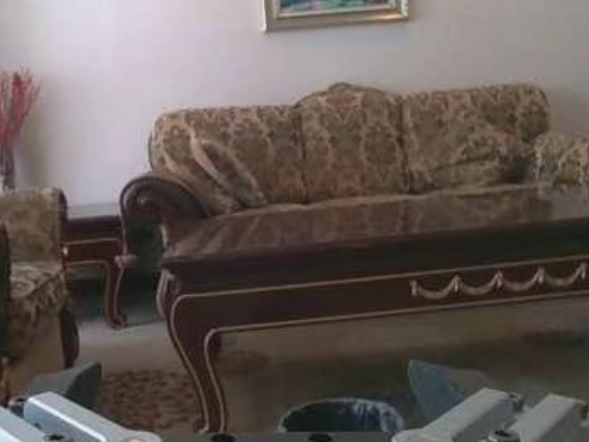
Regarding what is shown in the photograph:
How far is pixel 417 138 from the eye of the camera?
3.482 meters

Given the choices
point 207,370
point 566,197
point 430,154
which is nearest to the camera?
point 207,370

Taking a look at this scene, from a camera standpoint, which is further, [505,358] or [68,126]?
[68,126]

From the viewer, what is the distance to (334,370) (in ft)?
7.287

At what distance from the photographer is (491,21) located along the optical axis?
379.4 cm

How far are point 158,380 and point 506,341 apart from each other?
1.219 meters

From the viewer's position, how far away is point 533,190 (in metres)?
2.552

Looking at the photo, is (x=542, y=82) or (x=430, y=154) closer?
(x=430, y=154)

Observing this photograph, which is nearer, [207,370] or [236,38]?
[207,370]

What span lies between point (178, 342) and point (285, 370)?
68.2 centimetres

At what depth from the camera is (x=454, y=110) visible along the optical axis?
3.471 m

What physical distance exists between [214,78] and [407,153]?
110.4 centimetres

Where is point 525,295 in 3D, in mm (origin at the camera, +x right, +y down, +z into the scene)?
(580, 189, 1758)

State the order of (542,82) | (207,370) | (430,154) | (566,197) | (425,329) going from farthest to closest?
1. (542,82)
2. (430,154)
3. (425,329)
4. (566,197)
5. (207,370)

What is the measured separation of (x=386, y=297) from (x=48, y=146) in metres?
2.473

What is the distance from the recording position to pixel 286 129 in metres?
3.410

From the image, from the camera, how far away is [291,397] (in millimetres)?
1999

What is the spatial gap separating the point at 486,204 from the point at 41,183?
2268 millimetres

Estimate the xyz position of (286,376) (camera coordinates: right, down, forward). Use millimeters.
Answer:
(-28, 509, 2188)

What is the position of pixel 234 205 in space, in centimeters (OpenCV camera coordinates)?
(-26.7, -6.6, 291.2)

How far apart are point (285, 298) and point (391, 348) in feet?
2.844

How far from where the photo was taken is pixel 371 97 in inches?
138.58

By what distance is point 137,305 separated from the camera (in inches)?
129.14
